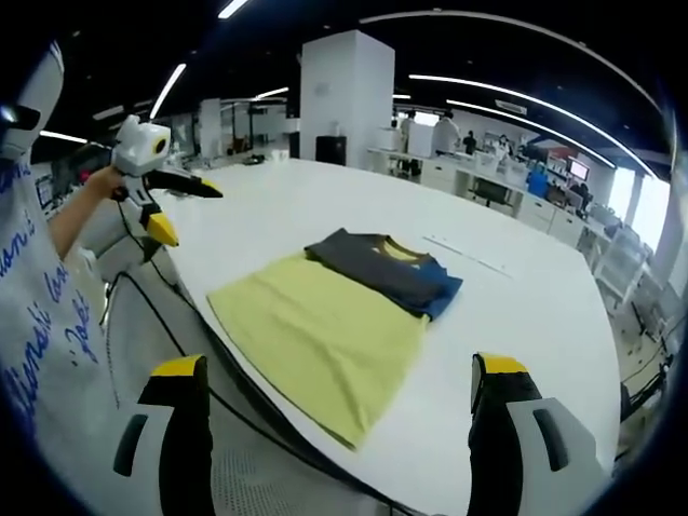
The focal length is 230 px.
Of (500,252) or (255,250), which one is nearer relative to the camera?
(255,250)

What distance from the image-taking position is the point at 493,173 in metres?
1.899

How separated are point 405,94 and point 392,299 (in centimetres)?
696.0

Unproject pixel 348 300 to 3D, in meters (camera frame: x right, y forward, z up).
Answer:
(0.008, 0.407, -0.077)

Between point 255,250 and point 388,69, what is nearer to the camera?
point 255,250

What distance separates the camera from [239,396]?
26.3cm

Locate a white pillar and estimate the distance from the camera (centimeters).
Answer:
[345, 95], 242.8 centimeters

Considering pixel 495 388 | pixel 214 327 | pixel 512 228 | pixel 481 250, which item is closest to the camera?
pixel 495 388

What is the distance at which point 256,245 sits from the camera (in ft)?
1.821

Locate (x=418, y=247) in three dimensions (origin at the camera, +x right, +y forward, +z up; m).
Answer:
(0.199, 0.587, 0.027)

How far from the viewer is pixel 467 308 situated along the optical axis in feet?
1.302

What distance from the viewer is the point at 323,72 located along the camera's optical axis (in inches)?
95.29

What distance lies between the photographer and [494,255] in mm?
575

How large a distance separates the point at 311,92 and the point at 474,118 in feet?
16.317

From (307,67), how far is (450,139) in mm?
2619

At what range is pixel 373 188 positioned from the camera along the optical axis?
3.358ft

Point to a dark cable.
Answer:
(160,313)

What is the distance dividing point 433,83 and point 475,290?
21.644ft

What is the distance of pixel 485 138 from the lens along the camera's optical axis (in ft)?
16.069
